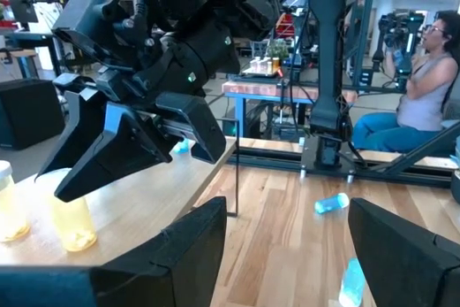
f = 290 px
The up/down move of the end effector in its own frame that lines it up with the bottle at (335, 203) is 0.201 m down.
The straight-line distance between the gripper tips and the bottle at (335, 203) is 0.447 m.
